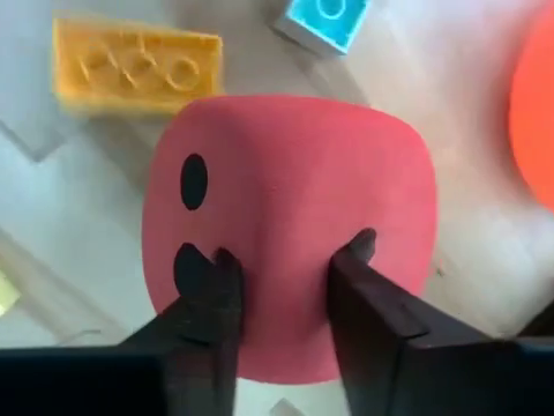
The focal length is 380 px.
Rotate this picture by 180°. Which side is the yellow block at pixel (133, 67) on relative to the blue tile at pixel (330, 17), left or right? Right
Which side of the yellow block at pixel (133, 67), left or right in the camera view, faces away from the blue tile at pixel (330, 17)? Left
